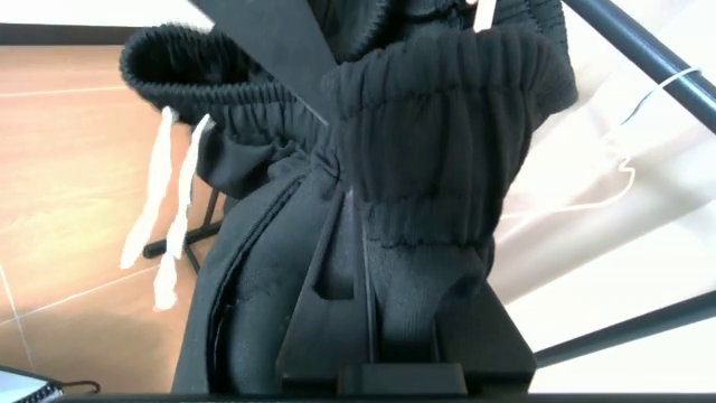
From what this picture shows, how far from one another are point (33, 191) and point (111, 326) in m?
0.494

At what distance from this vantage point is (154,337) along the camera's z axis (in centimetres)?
102.7

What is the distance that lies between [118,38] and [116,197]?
91.3cm

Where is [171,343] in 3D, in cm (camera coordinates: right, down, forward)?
(-53.4, 40.8, 103.6)

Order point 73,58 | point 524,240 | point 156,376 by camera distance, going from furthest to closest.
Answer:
point 73,58
point 156,376
point 524,240

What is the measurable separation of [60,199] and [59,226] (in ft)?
0.324

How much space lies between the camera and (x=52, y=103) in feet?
4.206

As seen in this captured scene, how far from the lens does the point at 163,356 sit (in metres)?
1.013

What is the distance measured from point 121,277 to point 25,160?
1.634 feet

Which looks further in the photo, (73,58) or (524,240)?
(73,58)

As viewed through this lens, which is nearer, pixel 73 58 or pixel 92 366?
pixel 92 366

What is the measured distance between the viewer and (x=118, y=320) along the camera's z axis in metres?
1.008

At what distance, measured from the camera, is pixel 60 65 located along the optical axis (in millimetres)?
1392

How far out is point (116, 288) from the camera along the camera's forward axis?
3.450ft

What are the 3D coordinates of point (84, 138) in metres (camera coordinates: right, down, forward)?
(-0.966, -0.229, 1.266)

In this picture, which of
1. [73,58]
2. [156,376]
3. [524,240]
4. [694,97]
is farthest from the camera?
[73,58]

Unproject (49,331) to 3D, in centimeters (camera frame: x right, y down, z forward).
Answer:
(-78.7, 33.3, 91.3)

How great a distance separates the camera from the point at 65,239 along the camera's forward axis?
105.7 cm

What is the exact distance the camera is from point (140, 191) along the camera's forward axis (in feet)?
4.102

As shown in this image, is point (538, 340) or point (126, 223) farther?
point (126, 223)

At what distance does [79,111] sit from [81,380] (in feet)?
3.111

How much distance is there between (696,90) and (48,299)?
1.345 metres

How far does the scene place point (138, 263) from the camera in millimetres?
1112
